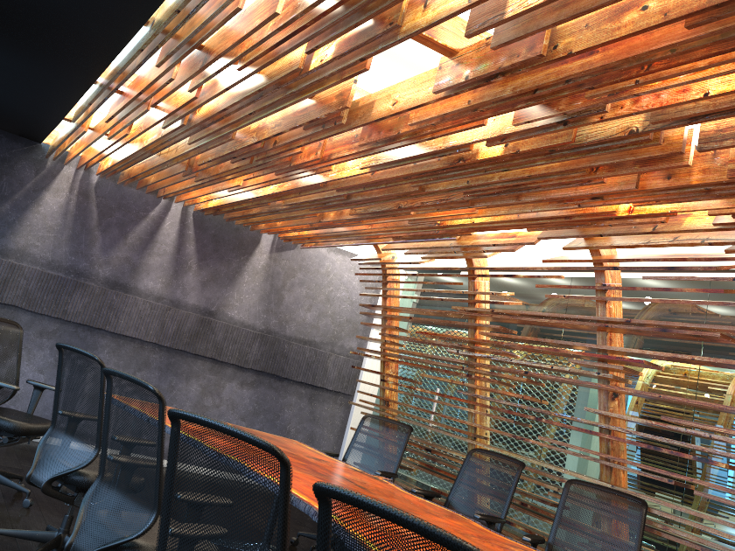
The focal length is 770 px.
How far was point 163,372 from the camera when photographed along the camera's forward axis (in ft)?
30.6

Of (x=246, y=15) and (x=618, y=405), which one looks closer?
(x=246, y=15)

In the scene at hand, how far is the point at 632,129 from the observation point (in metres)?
3.69

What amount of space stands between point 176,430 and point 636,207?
3382mm

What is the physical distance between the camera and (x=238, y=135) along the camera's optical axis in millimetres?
5997

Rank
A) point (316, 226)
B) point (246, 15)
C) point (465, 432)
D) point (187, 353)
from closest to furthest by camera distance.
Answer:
1. point (246, 15)
2. point (465, 432)
3. point (316, 226)
4. point (187, 353)

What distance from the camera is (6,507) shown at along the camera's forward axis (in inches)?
229

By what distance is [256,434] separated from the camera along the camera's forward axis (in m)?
7.08

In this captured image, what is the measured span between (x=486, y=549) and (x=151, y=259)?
6.07 meters

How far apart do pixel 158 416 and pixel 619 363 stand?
3.59 metres

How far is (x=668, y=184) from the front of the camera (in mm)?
4318

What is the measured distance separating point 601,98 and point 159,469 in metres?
2.56

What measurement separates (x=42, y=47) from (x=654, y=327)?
4.66m

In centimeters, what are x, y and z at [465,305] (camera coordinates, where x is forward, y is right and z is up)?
(947, 119, -35)

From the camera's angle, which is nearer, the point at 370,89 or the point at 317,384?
the point at 370,89

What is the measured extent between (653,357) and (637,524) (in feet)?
3.55

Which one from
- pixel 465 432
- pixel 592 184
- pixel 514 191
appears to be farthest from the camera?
pixel 465 432

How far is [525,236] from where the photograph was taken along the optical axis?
648 cm

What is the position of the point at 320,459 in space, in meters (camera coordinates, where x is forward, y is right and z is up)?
(6.45, -0.37, -1.45)

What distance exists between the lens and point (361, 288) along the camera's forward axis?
1061cm

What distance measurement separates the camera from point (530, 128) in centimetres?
393

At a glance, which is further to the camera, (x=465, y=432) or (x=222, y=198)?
(x=222, y=198)

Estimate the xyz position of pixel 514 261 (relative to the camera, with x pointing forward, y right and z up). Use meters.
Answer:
(8.77, 1.66, 0.17)
